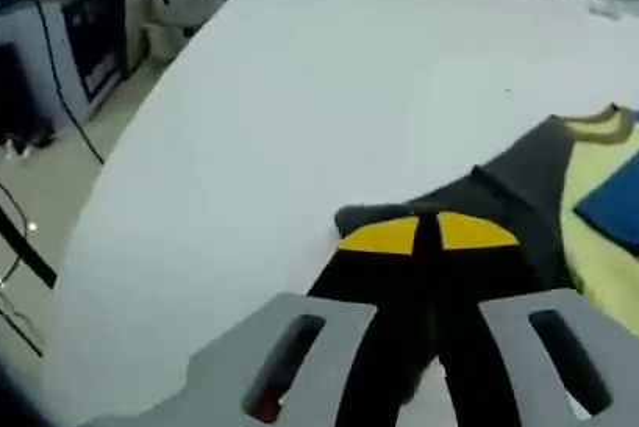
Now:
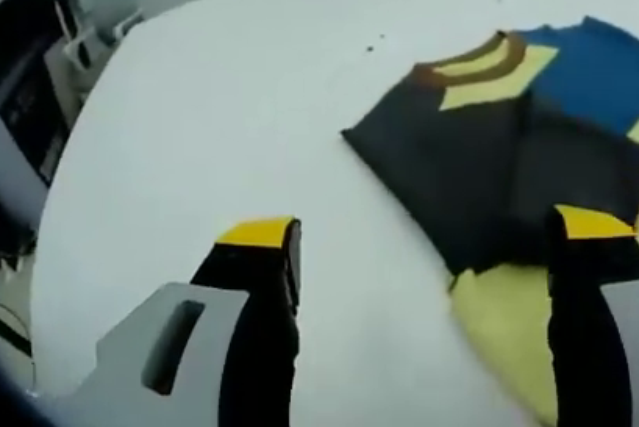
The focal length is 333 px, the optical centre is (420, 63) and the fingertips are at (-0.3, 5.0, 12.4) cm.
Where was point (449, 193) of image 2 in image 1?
[551, 241]
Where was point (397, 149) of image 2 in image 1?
[523, 191]
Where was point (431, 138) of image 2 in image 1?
[553, 185]
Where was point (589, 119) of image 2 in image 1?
out of view
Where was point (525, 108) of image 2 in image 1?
[625, 176]
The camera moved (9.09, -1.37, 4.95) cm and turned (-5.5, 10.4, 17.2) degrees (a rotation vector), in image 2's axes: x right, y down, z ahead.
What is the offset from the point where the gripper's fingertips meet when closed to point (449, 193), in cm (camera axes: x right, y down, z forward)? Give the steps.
In image 1: (551, 241)
Lens distortion: too large to triangulate
Depth by eye ≈ 20.7 cm
Right of the camera ≈ 1.9 cm
Down from the camera ≈ 8.5 cm
Offset = (right, down, depth) - fingertips = (1.9, 8.5, 20.7) - (-0.3, 5.0, 12.4) = (2.2, 3.5, 8.3) cm
Between the fingers? no
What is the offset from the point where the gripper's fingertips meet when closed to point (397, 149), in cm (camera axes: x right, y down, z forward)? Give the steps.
In image 1: (523, 191)
Lens distortion: too large to triangulate
Depth by eye ≈ 24.7 cm
Right of the camera = (x - centre x) × depth / focal length = (397 - 420) × 24.7 / 333 = -1.7 cm
Down from the camera = (y - centre y) × depth / focal length = (149 - 63) × 24.7 / 333 = 6.4 cm
Offset = (right, down, depth) - fingertips = (-1.7, 6.4, 24.7) - (-0.3, 5.0, 12.4) = (-1.4, 1.4, 12.3) cm
Between the fingers? no
